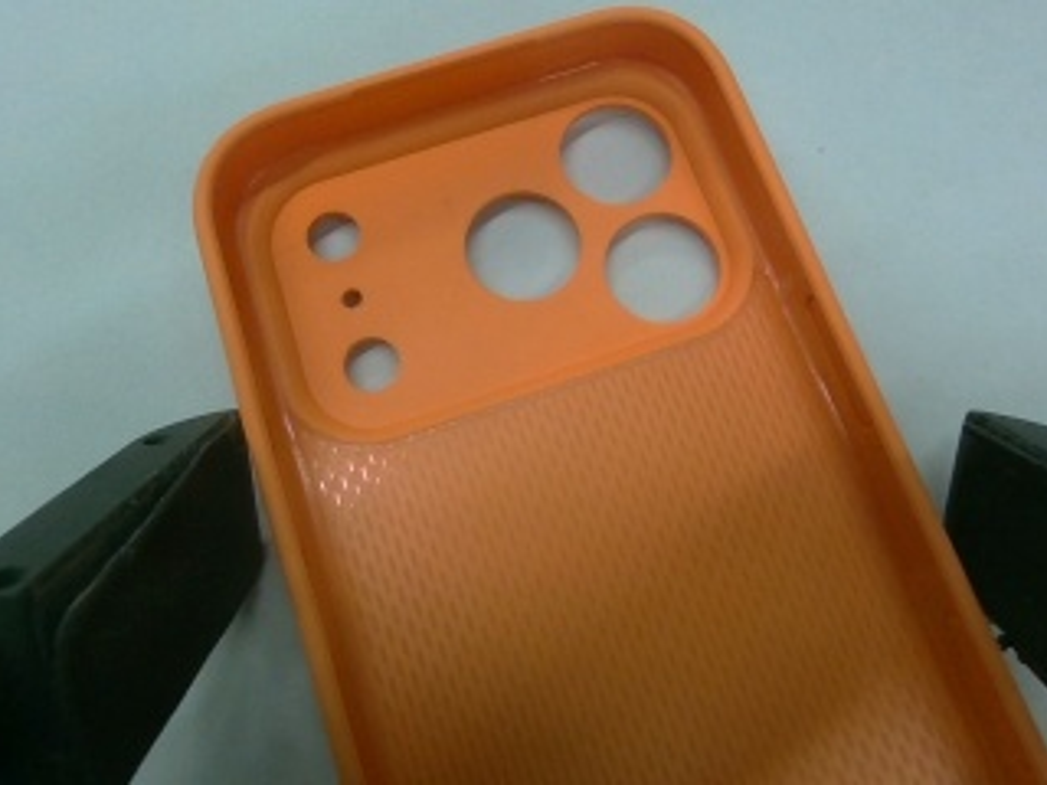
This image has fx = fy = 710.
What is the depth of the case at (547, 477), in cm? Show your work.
Real size ≈ 7.8 cm
Endpoints: (283, 553), (875, 384)
Size in pixels = sqrt((875 - 283)^2 + (553 - 384)^2) = 616 px
Depth = focal length * real size / size in pixels = 710 * 7.8 / 616 = 9.0 cm
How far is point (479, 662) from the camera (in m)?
0.09
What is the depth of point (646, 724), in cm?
9.0
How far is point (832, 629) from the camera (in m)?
0.09
